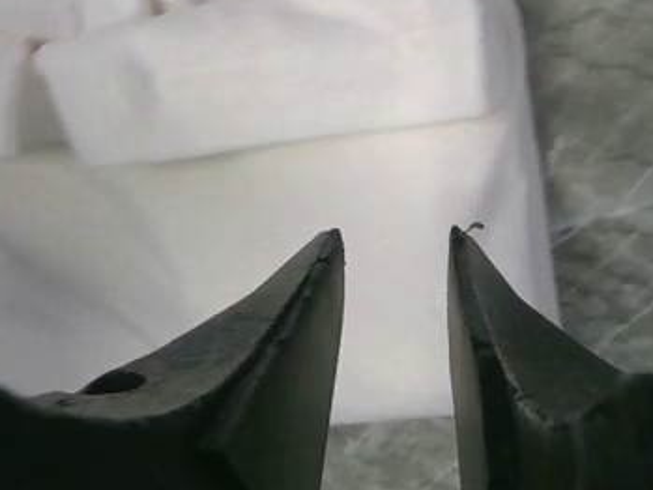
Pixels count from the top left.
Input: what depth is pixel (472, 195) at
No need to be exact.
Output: roughly 21 centimetres
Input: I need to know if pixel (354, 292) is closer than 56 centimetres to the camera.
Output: yes
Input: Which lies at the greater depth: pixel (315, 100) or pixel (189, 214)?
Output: pixel (189, 214)
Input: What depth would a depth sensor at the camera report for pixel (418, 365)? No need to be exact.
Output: roughly 24 centimetres
